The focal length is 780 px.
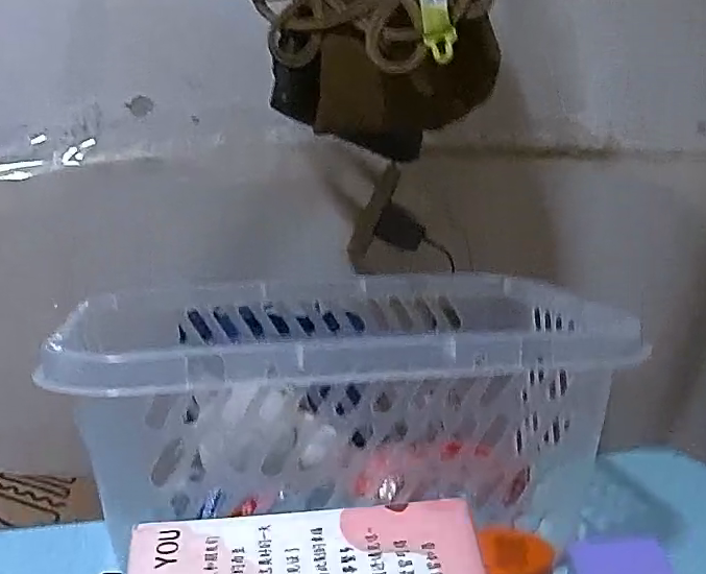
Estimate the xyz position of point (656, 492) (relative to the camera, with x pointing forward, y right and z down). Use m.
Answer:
(0.463, 0.198, 0.126)

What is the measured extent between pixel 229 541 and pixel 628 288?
3.885ft

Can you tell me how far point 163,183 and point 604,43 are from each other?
71.5cm

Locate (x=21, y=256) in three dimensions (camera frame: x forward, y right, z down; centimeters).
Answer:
(100.3, -45.3, -5.3)

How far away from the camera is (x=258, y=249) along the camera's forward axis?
3.554 feet

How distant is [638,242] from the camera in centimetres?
121.4

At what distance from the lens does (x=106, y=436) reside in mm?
310

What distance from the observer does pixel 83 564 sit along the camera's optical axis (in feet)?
1.23

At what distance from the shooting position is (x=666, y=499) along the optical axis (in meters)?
0.45

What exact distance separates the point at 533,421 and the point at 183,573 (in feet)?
0.79

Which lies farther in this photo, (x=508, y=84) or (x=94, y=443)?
(x=508, y=84)

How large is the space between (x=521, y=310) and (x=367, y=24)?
1.546ft

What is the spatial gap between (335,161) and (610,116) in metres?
0.45

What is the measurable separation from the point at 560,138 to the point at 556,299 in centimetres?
78.7

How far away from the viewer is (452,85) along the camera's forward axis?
88.9 cm

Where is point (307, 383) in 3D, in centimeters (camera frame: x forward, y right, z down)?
(30.4, -1.8, 3.8)

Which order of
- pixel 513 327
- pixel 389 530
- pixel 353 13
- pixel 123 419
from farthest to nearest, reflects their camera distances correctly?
pixel 353 13 → pixel 513 327 → pixel 123 419 → pixel 389 530

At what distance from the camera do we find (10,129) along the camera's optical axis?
0.98m

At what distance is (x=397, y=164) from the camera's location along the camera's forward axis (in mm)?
1097

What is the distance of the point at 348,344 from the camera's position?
1.013 ft

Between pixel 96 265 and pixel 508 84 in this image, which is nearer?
pixel 96 265

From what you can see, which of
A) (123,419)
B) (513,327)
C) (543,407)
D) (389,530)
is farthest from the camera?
(513,327)

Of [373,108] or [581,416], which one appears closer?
[581,416]
